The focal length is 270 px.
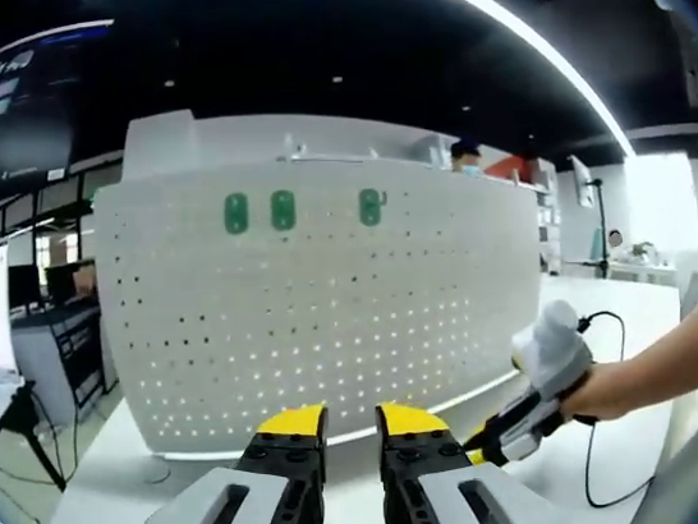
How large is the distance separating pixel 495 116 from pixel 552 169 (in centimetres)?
221.2

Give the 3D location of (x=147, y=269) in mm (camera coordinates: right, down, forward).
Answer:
(-225, 4, 244)

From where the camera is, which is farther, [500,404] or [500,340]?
[500,340]

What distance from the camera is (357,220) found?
320 millimetres

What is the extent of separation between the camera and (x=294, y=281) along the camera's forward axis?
29.9cm

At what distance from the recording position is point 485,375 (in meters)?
0.412

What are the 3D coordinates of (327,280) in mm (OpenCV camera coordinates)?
(-24, 21, 312)

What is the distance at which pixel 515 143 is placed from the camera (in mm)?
3409

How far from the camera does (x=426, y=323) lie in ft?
1.178

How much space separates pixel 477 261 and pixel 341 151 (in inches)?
109.86

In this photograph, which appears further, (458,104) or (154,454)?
(458,104)

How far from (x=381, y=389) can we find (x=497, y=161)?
438.1cm

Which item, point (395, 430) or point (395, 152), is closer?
point (395, 430)

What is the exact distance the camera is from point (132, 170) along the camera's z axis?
202.6 cm

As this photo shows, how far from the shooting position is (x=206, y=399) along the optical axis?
26.7cm

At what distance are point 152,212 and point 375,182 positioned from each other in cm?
26.7

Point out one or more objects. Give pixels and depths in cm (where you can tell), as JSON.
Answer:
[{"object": "white pegboard mounting plate", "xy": [317, 325], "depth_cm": 31.0}, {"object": "black cable", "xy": [591, 449]}]

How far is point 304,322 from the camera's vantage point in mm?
305
